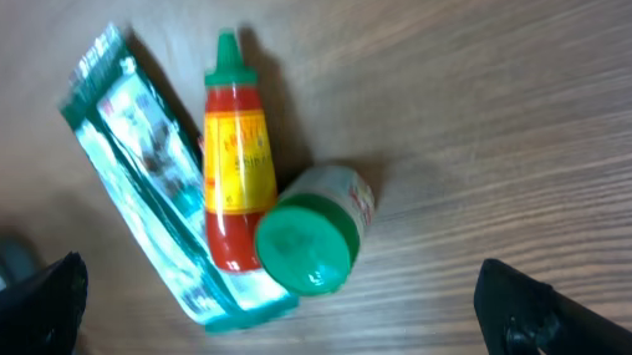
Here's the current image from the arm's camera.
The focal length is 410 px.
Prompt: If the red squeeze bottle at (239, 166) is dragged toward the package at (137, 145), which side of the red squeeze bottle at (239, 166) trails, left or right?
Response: right

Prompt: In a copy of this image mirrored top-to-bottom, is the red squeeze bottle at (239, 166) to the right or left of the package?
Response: right

